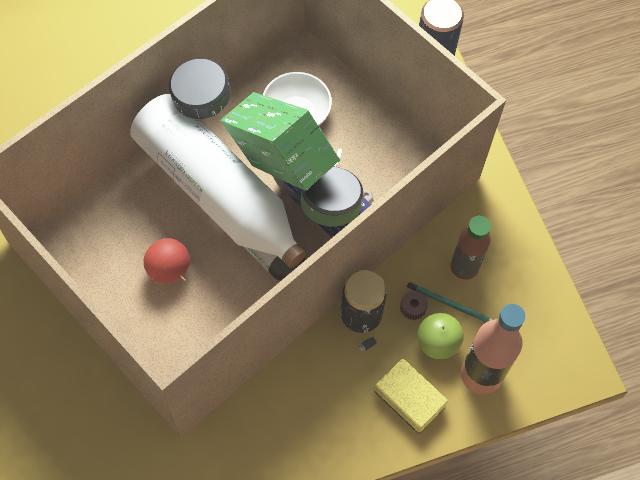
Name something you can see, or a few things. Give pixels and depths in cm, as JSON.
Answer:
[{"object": "bottle", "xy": [215, 179], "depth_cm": 141.1}, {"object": "sponge", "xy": [410, 396], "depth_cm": 140.2}]

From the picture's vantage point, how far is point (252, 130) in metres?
1.366

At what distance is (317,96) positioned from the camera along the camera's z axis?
5.332 ft

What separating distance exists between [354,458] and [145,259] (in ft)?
1.328

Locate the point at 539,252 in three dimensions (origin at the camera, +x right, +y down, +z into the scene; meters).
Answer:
(0.329, 0.019, 1.534)

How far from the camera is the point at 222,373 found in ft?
4.362

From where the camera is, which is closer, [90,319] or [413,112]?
[90,319]

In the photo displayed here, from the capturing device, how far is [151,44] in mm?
1413

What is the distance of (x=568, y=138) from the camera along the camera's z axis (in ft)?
7.983

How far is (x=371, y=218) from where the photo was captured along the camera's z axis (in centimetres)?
132.2

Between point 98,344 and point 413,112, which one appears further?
point 413,112

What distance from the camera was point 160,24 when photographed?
169.7 cm

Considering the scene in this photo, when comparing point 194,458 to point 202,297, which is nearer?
point 194,458

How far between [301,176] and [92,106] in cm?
31.4

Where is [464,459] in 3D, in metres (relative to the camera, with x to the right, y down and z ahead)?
(0.296, 0.450, 2.099)

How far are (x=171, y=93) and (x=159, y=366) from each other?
1.261 ft

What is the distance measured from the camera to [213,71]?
144.7cm

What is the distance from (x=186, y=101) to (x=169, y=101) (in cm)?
5.0
